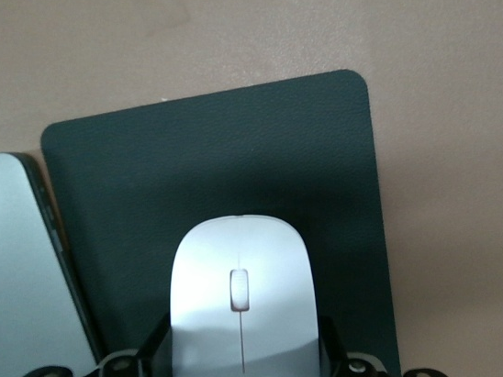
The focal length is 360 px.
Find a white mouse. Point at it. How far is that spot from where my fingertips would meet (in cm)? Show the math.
Where the fingertips would meet: pixel (247, 331), depth ≈ 16.4 cm
White mouse: pixel (243, 303), depth ≈ 13.5 cm
Ahead = object depth − fingertip depth = 13.5 − 16.4 = -2.9 cm
Right of the fingertips ≈ 0.0 cm
Down from the fingertips ≈ -2.2 cm
Straight-line distance = √(ahead² + right² + down²) = √((-2.9)² + 0.0² + (-2.2)²) = 3.6 cm
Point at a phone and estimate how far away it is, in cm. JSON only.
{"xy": [31, 315], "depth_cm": 17.7}
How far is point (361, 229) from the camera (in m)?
0.178
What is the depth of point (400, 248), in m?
0.180
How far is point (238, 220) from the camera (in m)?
0.144
